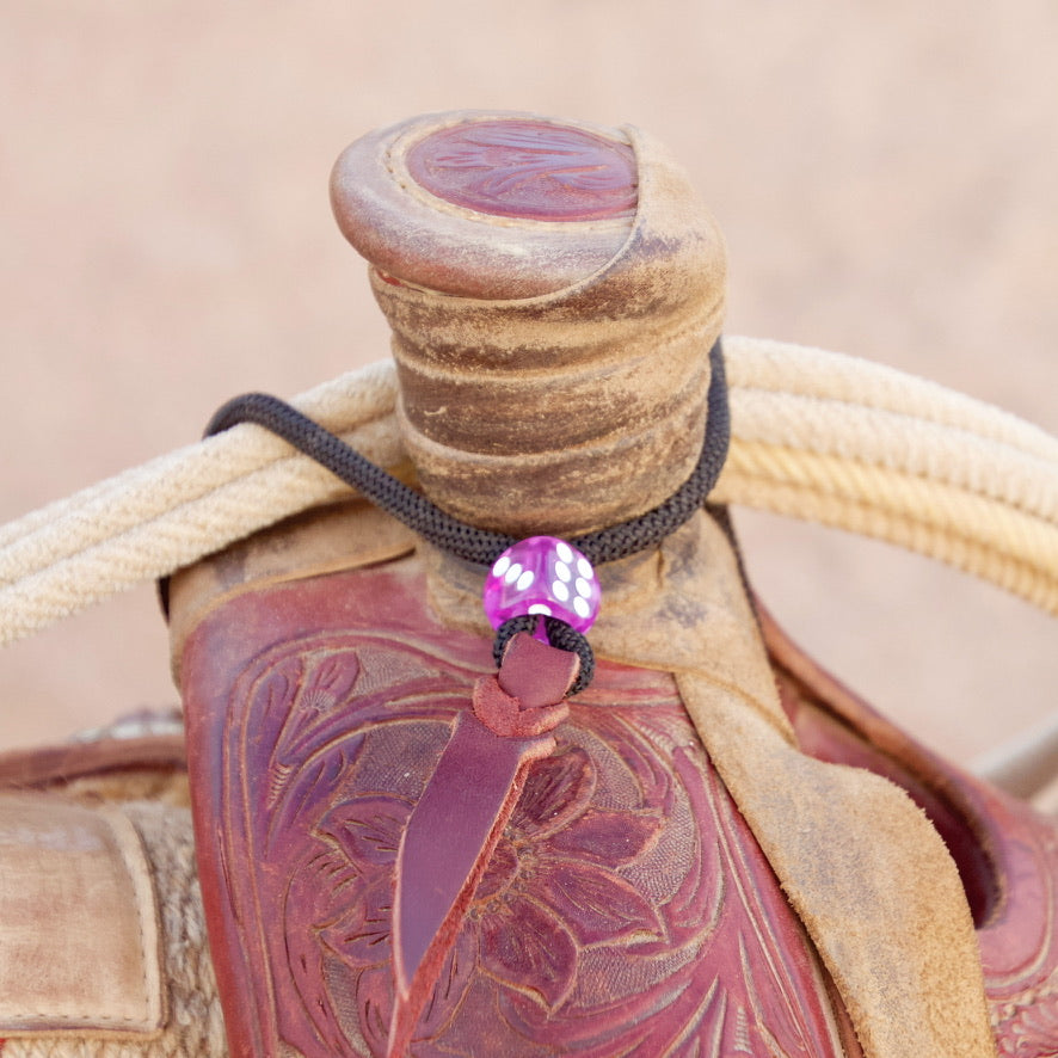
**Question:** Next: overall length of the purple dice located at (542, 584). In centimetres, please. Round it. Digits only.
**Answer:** 2

